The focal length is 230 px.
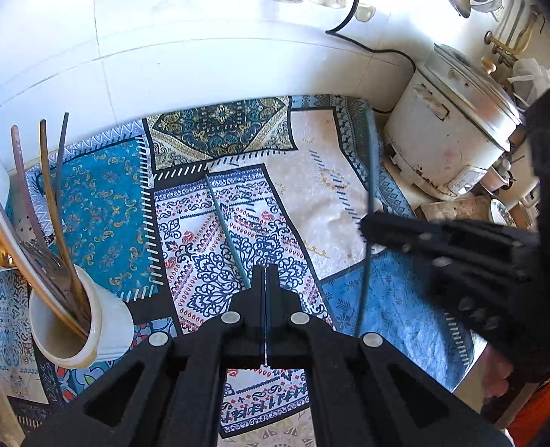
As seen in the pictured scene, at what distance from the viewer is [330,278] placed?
0.943 feet

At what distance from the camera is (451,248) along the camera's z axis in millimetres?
89

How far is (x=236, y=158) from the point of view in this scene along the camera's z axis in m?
0.345

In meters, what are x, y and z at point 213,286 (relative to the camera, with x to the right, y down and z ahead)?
(-0.070, 0.073, 0.253)

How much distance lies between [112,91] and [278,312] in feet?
1.125

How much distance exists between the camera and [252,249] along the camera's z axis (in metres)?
0.284

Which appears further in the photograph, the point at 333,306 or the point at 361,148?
the point at 361,148

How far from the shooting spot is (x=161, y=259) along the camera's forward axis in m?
0.253

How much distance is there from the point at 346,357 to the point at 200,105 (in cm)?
36.5

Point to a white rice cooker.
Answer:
(451, 135)

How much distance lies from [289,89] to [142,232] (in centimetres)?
32.1

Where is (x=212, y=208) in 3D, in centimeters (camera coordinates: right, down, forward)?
(-8.3, -2.0, 30.3)

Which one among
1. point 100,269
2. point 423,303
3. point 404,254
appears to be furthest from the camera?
point 423,303

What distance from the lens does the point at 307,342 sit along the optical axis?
7.2 centimetres

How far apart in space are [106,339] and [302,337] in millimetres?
170

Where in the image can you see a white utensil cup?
(88, 329)

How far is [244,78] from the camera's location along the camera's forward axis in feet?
0.994

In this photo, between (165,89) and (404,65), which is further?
(404,65)

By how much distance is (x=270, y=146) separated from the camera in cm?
38.3
